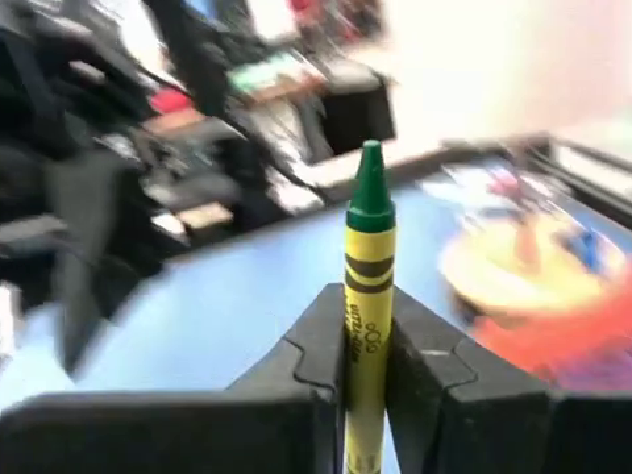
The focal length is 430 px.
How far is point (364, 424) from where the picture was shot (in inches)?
3.36

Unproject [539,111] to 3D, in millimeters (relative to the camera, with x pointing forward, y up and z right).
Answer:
(242, 71, 127)

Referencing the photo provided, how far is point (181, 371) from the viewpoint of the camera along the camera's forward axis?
42.1 centimetres

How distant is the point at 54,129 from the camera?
0.566 ft

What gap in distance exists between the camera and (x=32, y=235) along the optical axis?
0.551 ft

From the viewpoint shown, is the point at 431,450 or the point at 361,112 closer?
the point at 431,450

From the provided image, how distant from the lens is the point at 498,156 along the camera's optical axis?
25.43 inches

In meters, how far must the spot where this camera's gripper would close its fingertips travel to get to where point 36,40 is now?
0.15

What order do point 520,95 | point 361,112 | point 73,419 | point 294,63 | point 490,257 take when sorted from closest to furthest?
1. point 73,419
2. point 520,95
3. point 490,257
4. point 294,63
5. point 361,112

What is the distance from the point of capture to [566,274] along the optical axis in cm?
34.0

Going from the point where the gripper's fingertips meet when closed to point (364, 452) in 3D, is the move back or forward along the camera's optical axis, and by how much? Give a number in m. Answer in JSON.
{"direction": "back", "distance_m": 0.022}

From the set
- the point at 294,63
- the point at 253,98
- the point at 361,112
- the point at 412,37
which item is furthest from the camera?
the point at 361,112

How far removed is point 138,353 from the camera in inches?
18.36

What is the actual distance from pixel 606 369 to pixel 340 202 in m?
0.41

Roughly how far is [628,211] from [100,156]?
46.3 cm

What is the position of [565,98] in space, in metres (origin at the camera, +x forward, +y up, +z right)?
(0.236, 0.077, 0.139)

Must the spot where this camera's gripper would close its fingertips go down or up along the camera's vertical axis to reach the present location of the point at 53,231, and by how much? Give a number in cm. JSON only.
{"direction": "up", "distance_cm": 2.0}

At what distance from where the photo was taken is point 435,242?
49.4cm

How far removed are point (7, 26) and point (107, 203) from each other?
6.8 cm

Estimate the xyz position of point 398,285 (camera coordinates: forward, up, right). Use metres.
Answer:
(0.447, -0.050, 0.085)

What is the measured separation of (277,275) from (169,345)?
0.15 meters

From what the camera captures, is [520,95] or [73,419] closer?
[73,419]

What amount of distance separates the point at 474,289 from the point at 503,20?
0.680ft

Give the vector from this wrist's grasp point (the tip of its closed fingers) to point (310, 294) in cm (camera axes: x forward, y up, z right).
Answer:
(36.7, -4.5, -1.7)

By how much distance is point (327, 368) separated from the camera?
0.07m

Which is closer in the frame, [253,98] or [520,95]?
[520,95]

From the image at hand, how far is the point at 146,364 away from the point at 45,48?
358 millimetres
